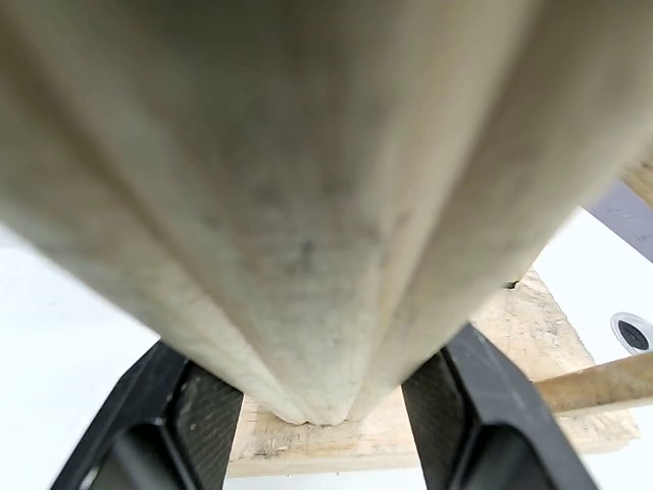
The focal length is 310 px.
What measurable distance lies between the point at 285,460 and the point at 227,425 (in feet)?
0.146

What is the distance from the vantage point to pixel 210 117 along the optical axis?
0.099ft

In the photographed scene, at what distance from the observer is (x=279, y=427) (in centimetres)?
11.0

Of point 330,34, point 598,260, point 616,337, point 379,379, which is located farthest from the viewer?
point 598,260

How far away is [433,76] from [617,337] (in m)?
0.301

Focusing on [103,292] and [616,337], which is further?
[616,337]

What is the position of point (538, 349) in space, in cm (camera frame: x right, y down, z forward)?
(12.2, 4.9, 17.7)

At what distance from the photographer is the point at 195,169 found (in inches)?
1.32

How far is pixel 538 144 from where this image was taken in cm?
3.3

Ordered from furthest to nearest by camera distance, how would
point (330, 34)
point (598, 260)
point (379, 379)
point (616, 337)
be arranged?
point (598, 260)
point (616, 337)
point (379, 379)
point (330, 34)

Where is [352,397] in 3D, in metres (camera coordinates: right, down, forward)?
(0.007, 0.033, 0.076)

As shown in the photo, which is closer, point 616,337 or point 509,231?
point 509,231

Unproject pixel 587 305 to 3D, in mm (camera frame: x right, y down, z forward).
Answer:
(211, 34, 249)

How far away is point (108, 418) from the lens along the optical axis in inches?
2.21

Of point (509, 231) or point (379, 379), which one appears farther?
point (379, 379)

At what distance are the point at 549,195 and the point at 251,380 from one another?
6.3cm

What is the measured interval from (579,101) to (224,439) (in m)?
0.086

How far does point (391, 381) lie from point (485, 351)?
2.2cm

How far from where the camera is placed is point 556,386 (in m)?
0.131

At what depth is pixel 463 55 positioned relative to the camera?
0.028 meters

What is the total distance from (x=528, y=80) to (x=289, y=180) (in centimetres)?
2.5

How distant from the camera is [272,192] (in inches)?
1.37

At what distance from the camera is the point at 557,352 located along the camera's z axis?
17.8cm
